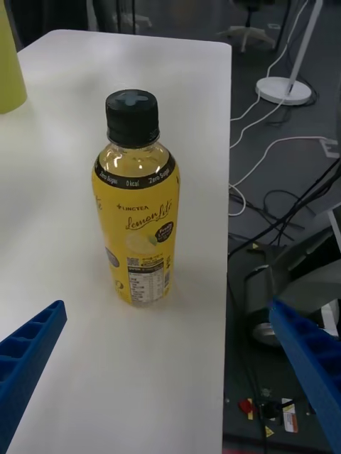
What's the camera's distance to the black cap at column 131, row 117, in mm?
The camera is 151 millimeters from the black cap at column 131, row 117.

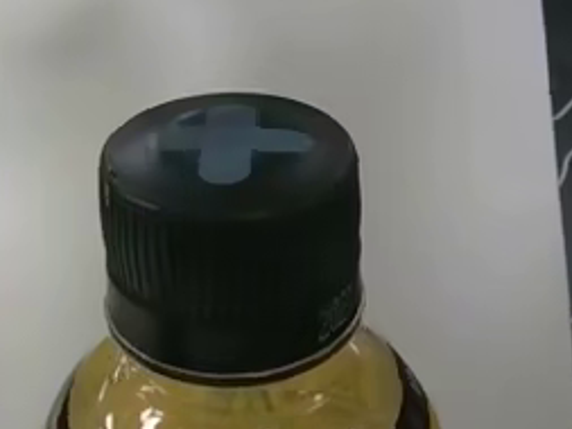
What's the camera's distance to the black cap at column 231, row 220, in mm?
The camera is 91 millimeters from the black cap at column 231, row 220.

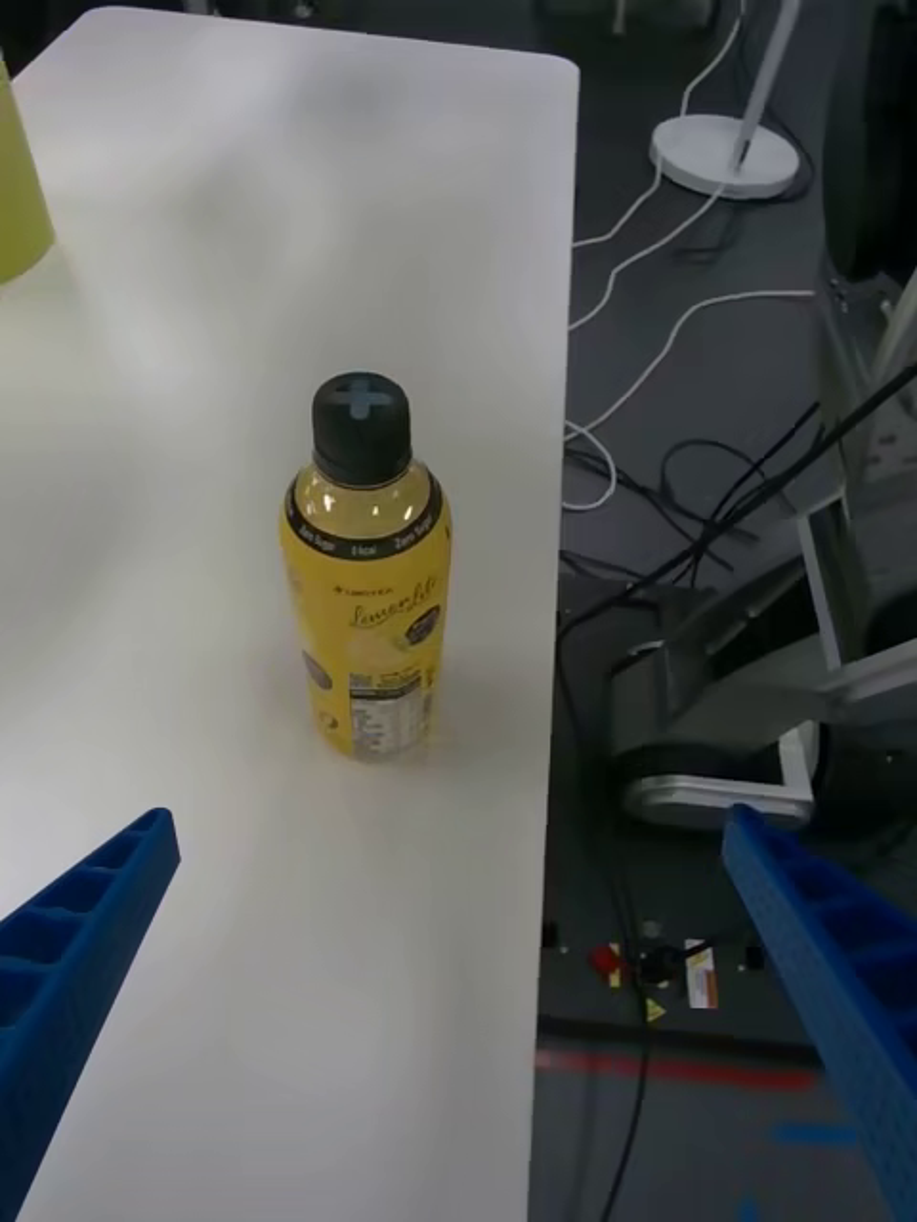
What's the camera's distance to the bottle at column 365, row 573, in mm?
The camera is 251 millimeters from the bottle at column 365, row 573.

